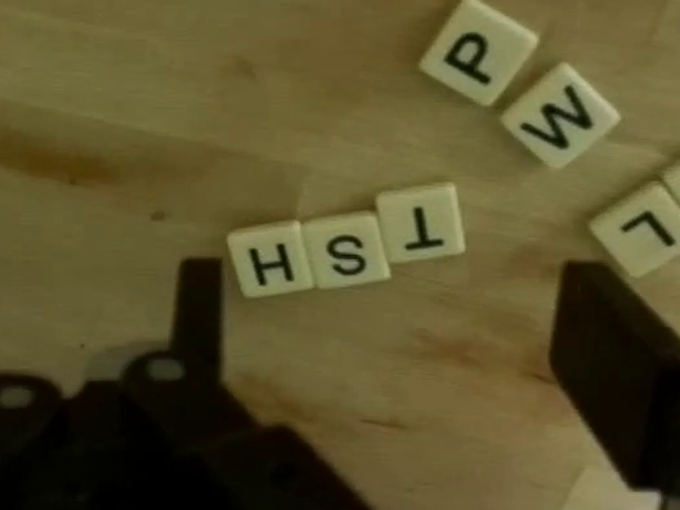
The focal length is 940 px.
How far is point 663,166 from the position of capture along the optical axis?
0.228 meters

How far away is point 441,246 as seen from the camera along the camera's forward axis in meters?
0.234

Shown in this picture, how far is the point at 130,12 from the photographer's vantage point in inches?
8.15

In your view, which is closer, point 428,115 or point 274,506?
point 274,506

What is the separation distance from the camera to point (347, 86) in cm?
21.7

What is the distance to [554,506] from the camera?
11.18 inches

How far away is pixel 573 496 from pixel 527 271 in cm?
7.8

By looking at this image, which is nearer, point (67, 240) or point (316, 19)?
point (316, 19)

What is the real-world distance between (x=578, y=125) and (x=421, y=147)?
34 mm

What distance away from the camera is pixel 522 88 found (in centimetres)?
21.7

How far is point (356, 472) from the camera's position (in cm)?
27.9

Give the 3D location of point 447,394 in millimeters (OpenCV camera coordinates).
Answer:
(28, 38, 263)

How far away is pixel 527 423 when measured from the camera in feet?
0.880

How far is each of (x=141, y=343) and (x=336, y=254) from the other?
0.203 feet

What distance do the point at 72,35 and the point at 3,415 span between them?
0.412ft

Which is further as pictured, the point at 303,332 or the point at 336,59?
the point at 303,332

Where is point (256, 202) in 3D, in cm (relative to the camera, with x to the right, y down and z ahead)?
(-2.1, -1.3, 23.2)

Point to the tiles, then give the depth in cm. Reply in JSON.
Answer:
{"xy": [348, 251], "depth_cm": 23.5}
